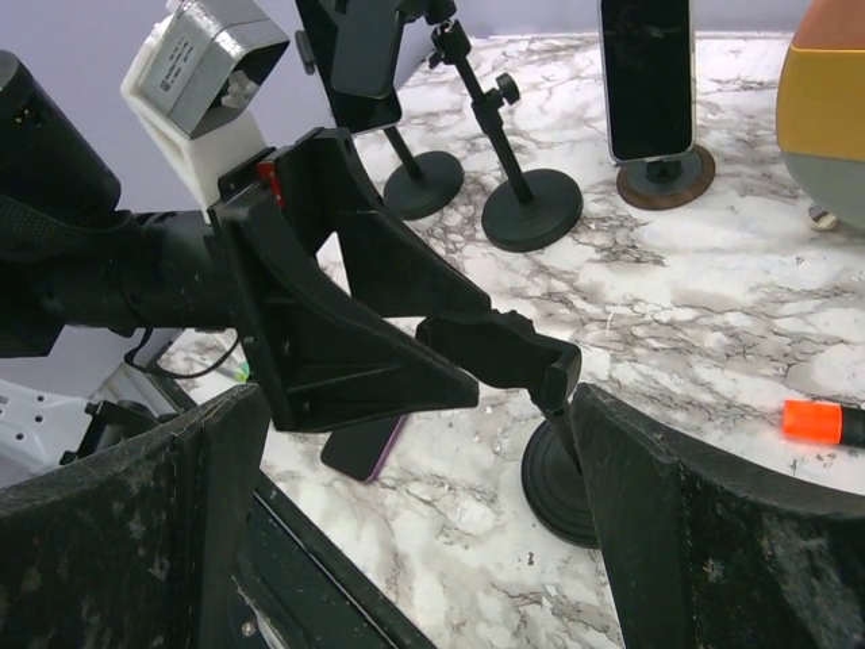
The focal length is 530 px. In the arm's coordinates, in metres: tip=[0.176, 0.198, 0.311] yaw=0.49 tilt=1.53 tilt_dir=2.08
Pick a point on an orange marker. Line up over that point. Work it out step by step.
Orange marker: at (818, 422)
Spot straight below the gripper: (601, 595)
Error right in the picture: about 0.166 m
Error up in the picture: about 0.090 m
Picture right, in the arm's axes = (cos(yaw), sin(yaw)) = (cos(0.49), sin(0.49)) = (0.882, 0.471)
Picture up, in the arm's axes = (-sin(yaw), cos(yaw)) = (-0.471, 0.882)
Move = error right * picture right + error up * picture up = 0.166 * (0.882, 0.471) + 0.090 * (-0.471, 0.882) = (0.104, 0.158) m
Goal = tip + move = (0.176, 0.198) + (0.104, 0.158) = (0.280, 0.356) m
Distance to move = sqrt(0.104^2 + 0.158^2) = 0.189 m
Lined up before the move (within 0.02 m)? 0.189 >= 0.02, so no
